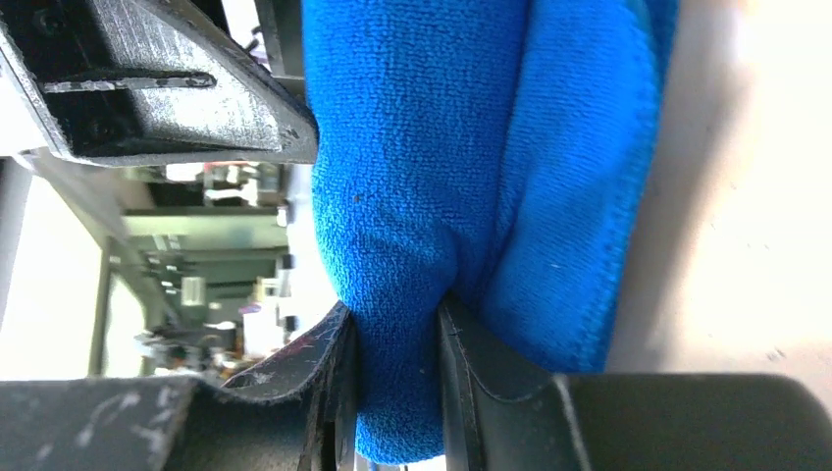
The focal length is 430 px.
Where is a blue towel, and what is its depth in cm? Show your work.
Pixel: (484, 100)
Edges: (317, 232), (629, 232)
Span in the image = 629 - 317 = 312 px
Physical span ≈ 7.6 cm
Distance from the camera = focal length * physical span / span in the image = 430 * 7.6 / 312 = 10.5 cm
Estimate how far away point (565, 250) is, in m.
0.098
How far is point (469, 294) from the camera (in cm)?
12.4
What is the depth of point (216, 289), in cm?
400.7
